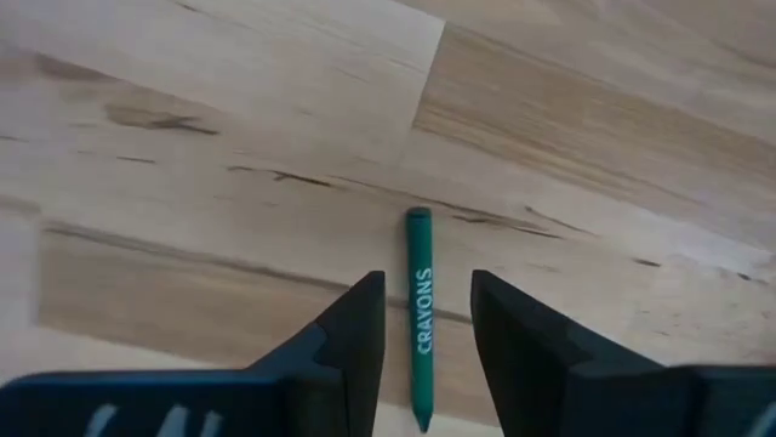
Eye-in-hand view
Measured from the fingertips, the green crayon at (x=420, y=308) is 3 centimetres away.
